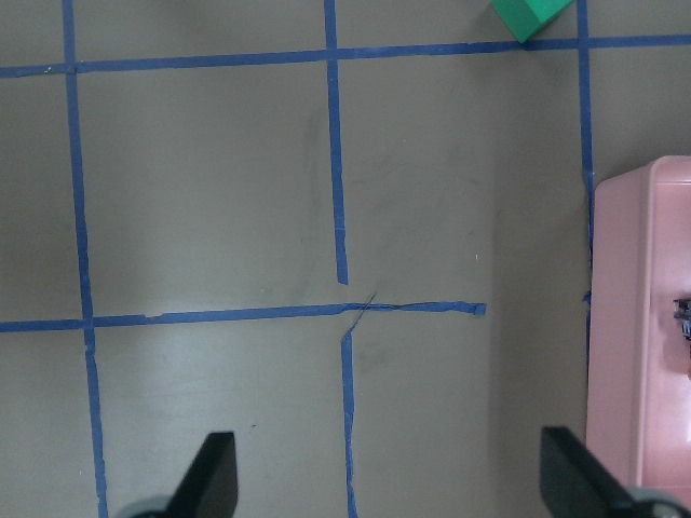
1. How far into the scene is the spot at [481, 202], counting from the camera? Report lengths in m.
0.470 metres
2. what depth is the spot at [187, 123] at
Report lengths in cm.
46.1 centimetres
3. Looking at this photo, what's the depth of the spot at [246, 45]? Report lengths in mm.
457 millimetres
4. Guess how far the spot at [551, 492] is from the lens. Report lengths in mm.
138 millimetres
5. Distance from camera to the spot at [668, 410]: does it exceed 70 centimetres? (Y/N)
N
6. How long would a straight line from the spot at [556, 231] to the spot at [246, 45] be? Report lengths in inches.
13.2 inches
